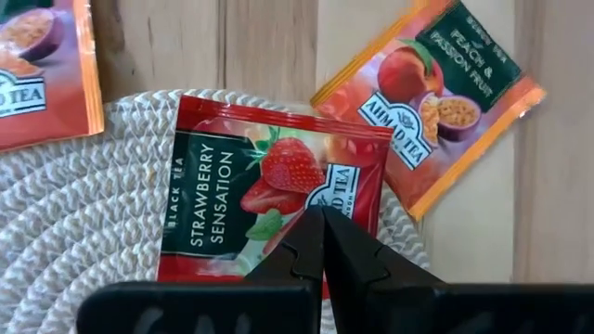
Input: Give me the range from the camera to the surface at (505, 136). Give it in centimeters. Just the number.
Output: 11.3
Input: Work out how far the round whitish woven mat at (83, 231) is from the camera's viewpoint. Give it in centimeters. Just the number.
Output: 9.6
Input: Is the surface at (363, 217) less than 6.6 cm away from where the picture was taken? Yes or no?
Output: No.
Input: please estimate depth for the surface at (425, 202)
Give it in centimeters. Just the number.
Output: 10.9
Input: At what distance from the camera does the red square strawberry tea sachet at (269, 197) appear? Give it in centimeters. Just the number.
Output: 9.9
